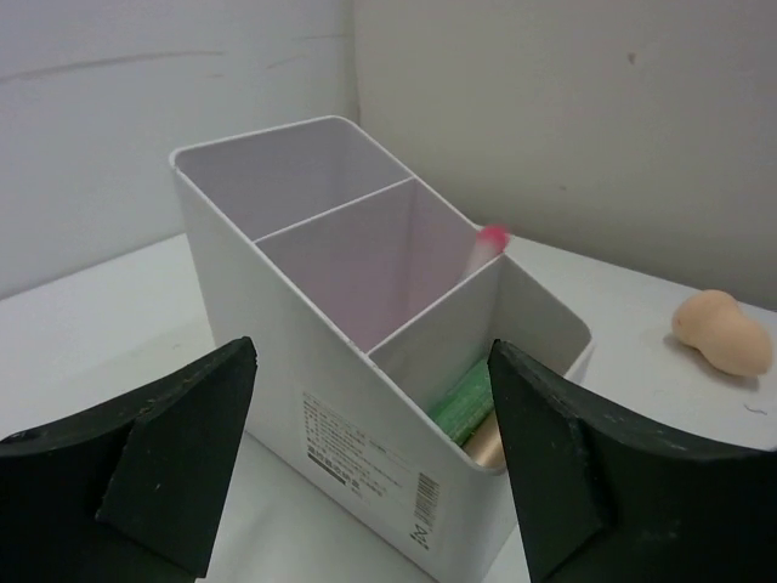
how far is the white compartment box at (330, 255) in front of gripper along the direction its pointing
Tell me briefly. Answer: Around 0.054 m to go.
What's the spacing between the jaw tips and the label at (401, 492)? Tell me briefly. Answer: Around 0.053 m to the label at (401, 492).
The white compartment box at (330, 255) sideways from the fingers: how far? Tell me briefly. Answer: 0.018 m left.
